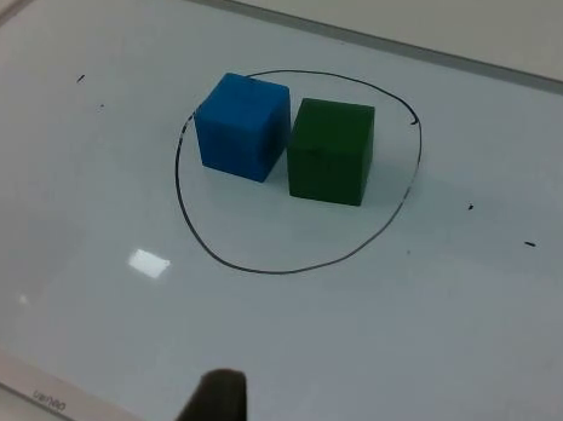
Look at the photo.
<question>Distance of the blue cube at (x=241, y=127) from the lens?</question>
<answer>From where the picture was taken, the blue cube at (x=241, y=127) is about 48.8 centimeters away.</answer>
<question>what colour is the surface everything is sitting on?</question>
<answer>The surface is white.</answer>
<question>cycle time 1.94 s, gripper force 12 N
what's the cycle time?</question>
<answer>1.94 s</answer>
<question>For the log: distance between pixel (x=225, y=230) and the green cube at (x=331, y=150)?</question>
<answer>Pixel (x=225, y=230) and the green cube at (x=331, y=150) are 9.0 centimeters apart.</answer>
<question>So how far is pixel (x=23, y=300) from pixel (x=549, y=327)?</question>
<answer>The segment joining pixel (x=23, y=300) and pixel (x=549, y=327) has a length of 32.0 centimeters.</answer>
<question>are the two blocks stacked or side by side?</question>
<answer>Side by side</answer>
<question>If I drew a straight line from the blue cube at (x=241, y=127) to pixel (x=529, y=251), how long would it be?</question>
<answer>The blue cube at (x=241, y=127) and pixel (x=529, y=251) sit about 20.2 centimeters from each other.</answer>
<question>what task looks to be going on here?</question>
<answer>Placing blocks inside a drawn circle</answer>
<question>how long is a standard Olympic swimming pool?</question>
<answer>An Olympic swimming pool is 50 metres long.</answer>
